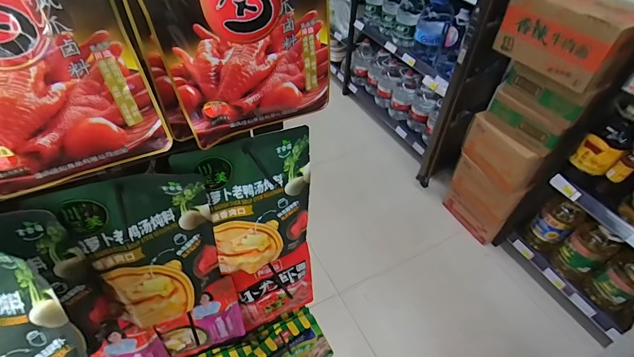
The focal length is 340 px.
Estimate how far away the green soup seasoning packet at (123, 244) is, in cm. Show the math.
Edge pixels: (38, 204), (208, 204)
Real span: about 23.3 cm
Span in pixels = 208 - 38 = 170 px
Distance from the camera = focal length * real span / span in pixels = 340 * 23.3 / 170 = 46.6 cm
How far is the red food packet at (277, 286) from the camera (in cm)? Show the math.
Edge pixels: (238, 302), (311, 269)
Real span: about 17.3 cm
Span in pixels = sqrt((311 - 238)^2 + (302 - 269)^2) = 80 px
Distance from the camera = focal length * real span / span in pixels = 340 * 17.3 / 80 = 73.5 cm
